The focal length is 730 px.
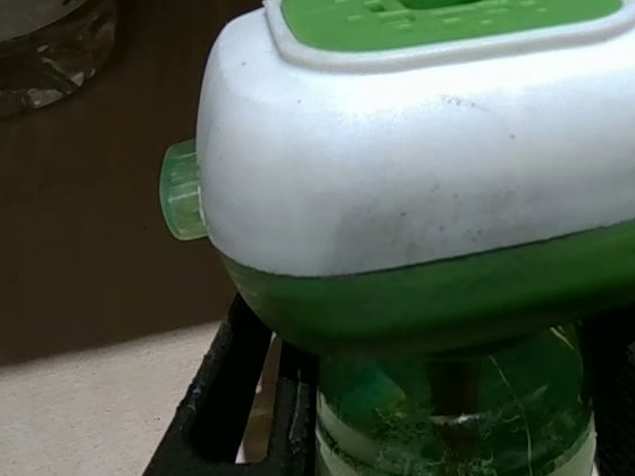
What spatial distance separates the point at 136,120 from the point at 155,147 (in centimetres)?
1.3

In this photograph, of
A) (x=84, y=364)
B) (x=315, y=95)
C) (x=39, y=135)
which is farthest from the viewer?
(x=39, y=135)

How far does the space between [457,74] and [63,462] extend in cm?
10.7

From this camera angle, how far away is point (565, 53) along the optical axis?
0.07 meters

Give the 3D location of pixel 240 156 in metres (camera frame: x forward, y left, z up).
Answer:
(0.068, 0.007, 0.007)

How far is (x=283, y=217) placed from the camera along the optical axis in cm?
6.6

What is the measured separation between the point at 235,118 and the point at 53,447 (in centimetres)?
9.5

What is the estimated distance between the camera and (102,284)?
0.541ft

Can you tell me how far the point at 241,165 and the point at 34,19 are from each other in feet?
0.47

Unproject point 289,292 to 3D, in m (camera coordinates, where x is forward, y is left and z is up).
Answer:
(0.070, 0.003, -0.005)

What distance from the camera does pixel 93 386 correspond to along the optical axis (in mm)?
147

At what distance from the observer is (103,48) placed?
0.706ft

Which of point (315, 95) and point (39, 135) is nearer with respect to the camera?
point (315, 95)

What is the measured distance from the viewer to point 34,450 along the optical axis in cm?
13.8

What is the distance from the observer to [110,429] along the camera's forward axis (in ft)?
0.46

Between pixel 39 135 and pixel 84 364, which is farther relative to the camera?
pixel 39 135

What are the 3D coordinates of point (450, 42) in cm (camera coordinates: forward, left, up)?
(6.8, -1.2, 1.8)

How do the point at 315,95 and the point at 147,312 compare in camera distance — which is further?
the point at 147,312

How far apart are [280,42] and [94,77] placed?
0.530 feet

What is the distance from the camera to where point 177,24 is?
0.24 m

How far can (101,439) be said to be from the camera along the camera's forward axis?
13.9 centimetres

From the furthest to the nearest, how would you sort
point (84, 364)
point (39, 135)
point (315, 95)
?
point (39, 135)
point (84, 364)
point (315, 95)

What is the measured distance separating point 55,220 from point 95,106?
1.73 inches
